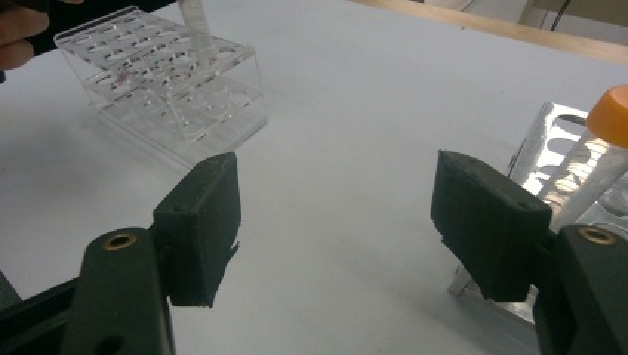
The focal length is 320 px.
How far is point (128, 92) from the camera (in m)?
0.288
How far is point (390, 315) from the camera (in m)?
0.180
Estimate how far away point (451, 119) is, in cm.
29.1
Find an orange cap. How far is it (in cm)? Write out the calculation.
Position in the image: (608, 120)
Edge pixels: (607, 90), (607, 141)
Apparent span = 141 - 90 = 51 px
Physical span ≈ 1.6 cm
Distance = focal length * physical span / apparent span = 320 * 1.6 / 51 = 10.0 cm
